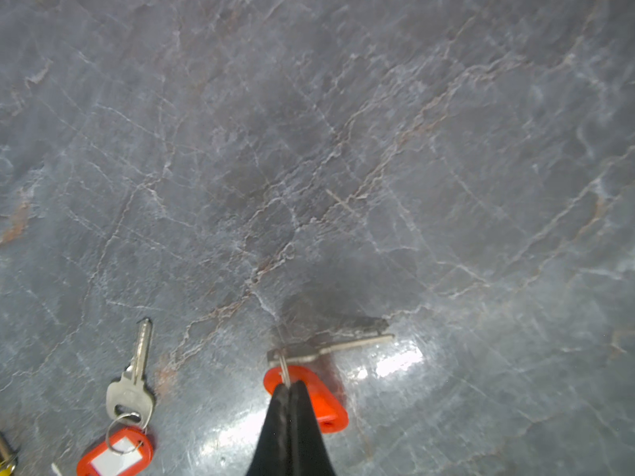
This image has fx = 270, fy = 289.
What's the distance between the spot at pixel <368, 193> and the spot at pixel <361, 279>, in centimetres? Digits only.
3.4
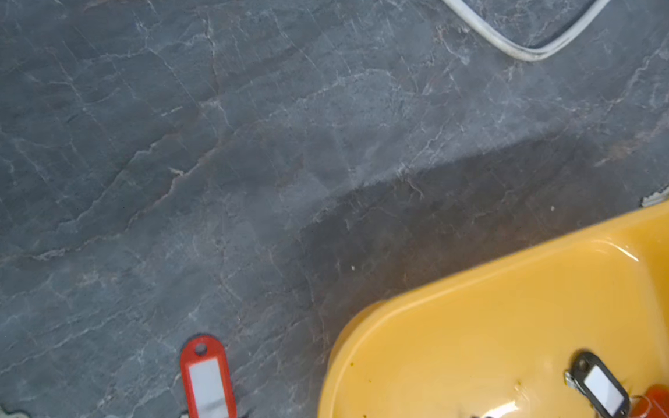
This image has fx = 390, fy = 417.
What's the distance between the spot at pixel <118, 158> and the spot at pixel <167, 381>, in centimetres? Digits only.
11.0
